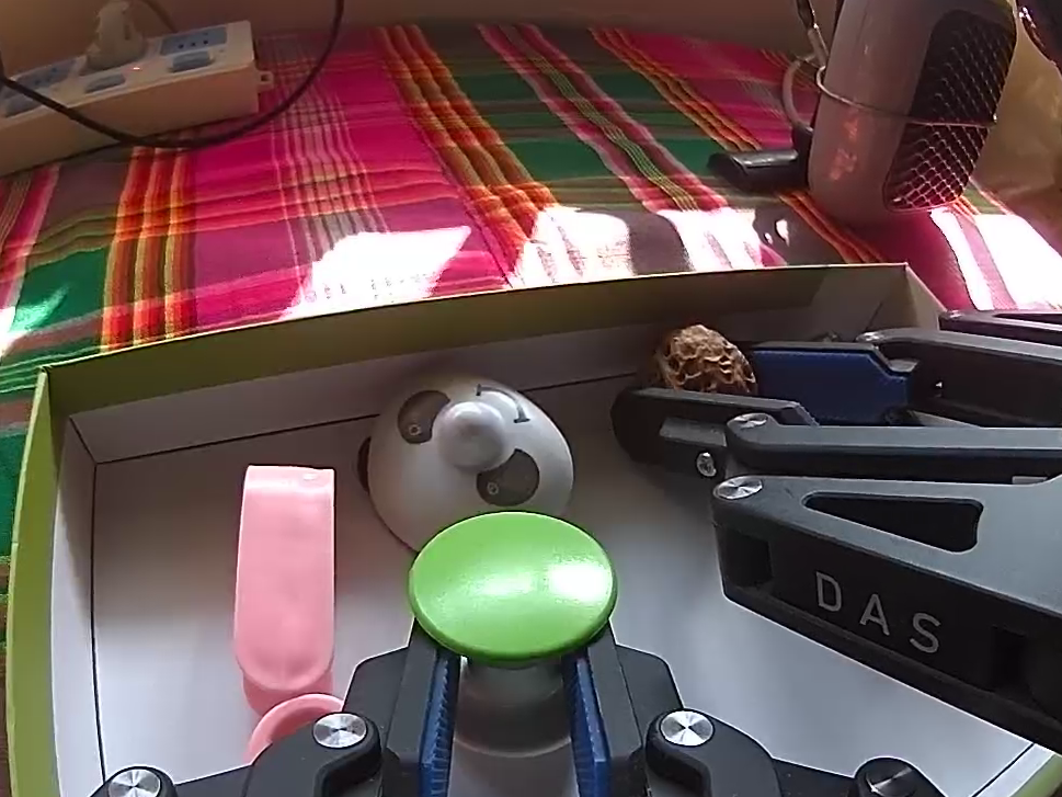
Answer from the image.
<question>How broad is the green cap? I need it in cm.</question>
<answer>approximately 3.3 centimeters</answer>
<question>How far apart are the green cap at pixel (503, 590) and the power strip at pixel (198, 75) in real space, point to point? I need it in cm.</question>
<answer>approximately 25.8 centimeters</answer>
